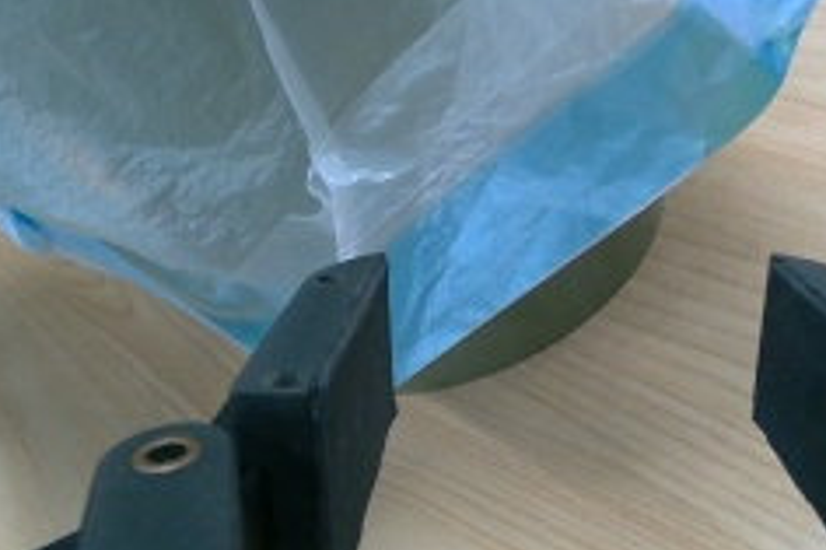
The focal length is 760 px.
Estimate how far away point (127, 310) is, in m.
0.332
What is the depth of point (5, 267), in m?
0.405
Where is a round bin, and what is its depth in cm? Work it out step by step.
Location: (565, 310)
Edge pixels: (445, 387), (656, 236)
Span in pixels = sqrt((656 - 445)^2 + (387 - 236)^2) = 259 px
True span ≈ 8.6 cm
Depth = focal length * true span / span in pixels = 760 * 8.6 / 259 = 25.2 cm
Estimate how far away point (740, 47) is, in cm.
12.6
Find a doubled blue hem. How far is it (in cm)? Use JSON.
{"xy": [593, 148], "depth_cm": 13.9}
